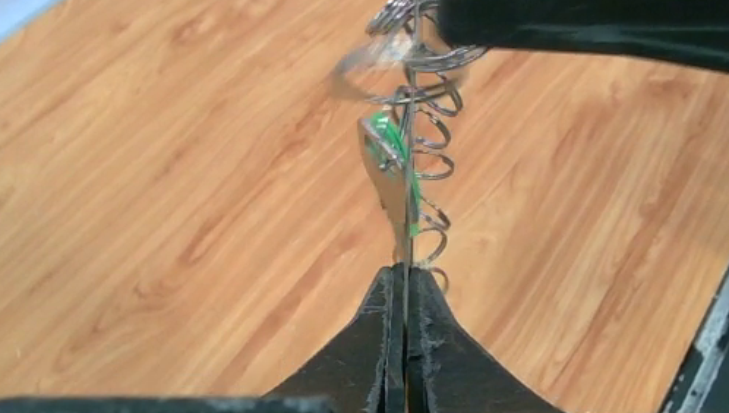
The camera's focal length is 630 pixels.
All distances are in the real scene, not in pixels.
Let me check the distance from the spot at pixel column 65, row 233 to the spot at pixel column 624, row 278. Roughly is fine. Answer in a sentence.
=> The spot at pixel column 624, row 278 lies at a distance from the spot at pixel column 65, row 233 of about 46cm.
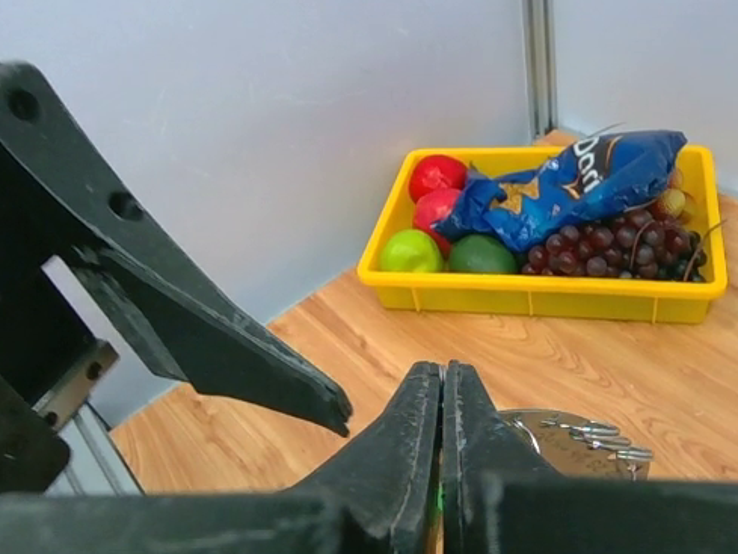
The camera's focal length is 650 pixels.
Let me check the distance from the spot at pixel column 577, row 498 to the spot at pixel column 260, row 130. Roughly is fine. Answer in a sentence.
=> The spot at pixel column 260, row 130 lies at a distance from the spot at pixel column 577, row 498 of about 72cm.
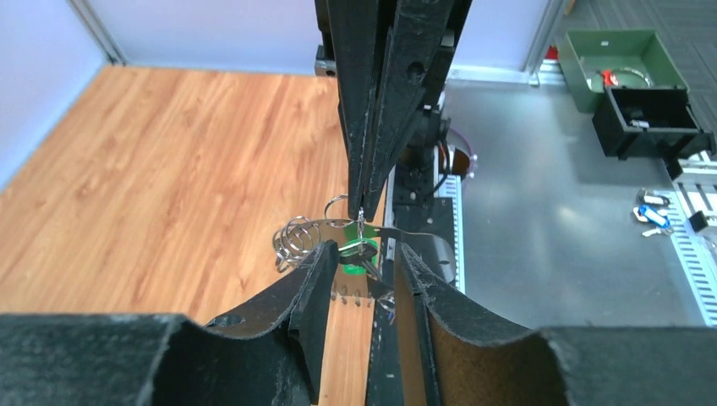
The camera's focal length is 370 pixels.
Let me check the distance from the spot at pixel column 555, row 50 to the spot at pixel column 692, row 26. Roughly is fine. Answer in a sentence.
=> The spot at pixel column 692, row 26 lies at a distance from the spot at pixel column 555, row 50 of about 233cm.
